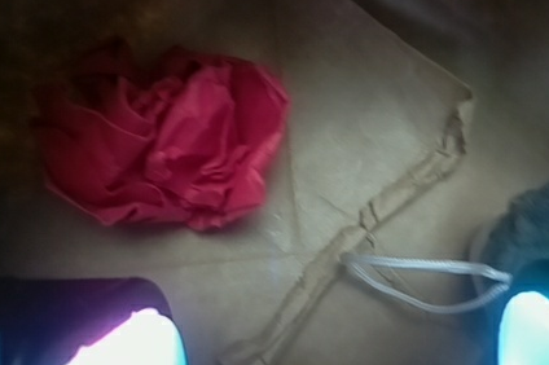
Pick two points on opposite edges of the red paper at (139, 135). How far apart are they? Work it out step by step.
Real size ≈ 5.6 cm
Opposite edges: (36, 120), (273, 155)
Size in the image = √((273 - 36)² + (155 - 120)²) = 240 px
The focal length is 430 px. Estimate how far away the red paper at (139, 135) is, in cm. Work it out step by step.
Depth = focal length · real size / size in the image = 430 · 5.6 / 240 = 10.0 cm
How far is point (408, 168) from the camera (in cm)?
13.4
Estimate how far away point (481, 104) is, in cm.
13.7
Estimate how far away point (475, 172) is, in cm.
13.5
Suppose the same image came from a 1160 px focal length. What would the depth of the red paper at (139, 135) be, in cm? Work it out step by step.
Depth = focal length · real size / size in the image = 1160 · 5.6 / 240 = 27.1 cm
